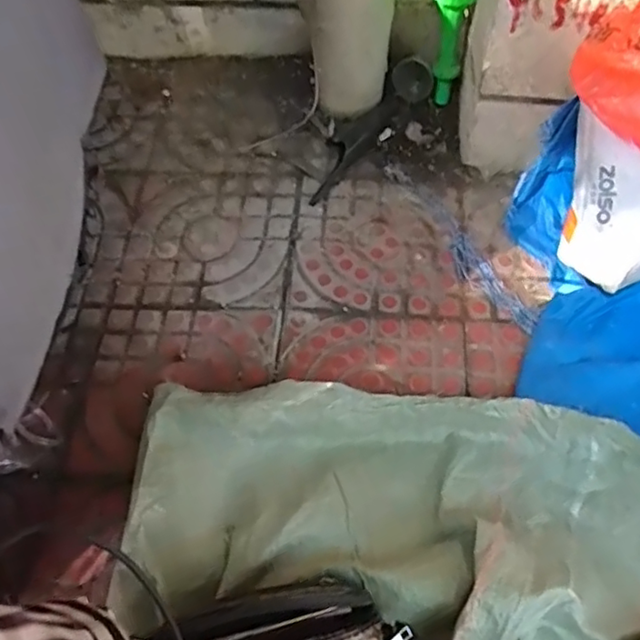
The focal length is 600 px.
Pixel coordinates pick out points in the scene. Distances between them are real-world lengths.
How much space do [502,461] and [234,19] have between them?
812 millimetres

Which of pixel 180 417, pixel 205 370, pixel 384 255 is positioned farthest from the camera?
pixel 384 255

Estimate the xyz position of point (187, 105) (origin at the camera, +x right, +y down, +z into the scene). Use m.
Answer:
(-0.224, -0.364, 1.066)

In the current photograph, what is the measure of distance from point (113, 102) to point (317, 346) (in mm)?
584

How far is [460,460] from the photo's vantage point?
2.305 feet

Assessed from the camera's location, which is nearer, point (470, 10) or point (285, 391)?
point (285, 391)

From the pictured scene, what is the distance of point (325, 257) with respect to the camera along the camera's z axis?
869 mm

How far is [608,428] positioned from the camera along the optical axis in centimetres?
66.4

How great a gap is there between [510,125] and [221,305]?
47.9 cm

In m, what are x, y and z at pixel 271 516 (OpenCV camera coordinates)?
(-0.052, 0.212, 0.639)

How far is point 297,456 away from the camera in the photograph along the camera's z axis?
68.7cm

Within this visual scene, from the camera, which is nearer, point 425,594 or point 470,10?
point 425,594

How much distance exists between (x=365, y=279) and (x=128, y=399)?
35.2cm

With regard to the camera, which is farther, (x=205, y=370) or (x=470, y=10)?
(x=470, y=10)

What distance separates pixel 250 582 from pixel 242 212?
1.751ft

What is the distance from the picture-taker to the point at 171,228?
0.915 metres

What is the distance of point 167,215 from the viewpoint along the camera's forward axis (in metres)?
0.927

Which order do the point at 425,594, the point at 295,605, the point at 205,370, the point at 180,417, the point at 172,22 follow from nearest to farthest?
the point at 295,605 → the point at 425,594 → the point at 180,417 → the point at 205,370 → the point at 172,22

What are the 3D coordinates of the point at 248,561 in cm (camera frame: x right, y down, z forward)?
(-7.4, 25.0, 61.6)

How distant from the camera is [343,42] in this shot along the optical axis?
898mm

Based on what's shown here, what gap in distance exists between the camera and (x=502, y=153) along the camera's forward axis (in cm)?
89.9

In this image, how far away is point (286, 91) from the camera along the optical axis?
1066mm

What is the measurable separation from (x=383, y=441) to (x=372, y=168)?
0.445 meters
